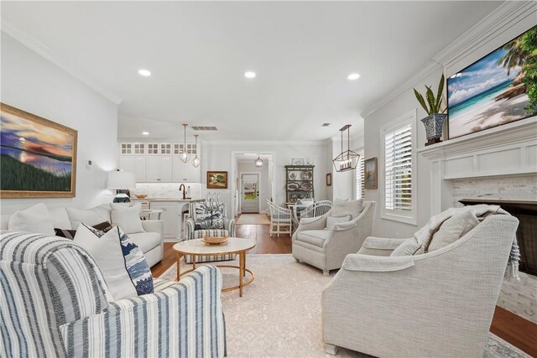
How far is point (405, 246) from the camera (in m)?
1.536
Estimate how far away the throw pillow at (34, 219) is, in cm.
206.1
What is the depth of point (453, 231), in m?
1.401
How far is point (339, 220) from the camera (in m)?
3.594
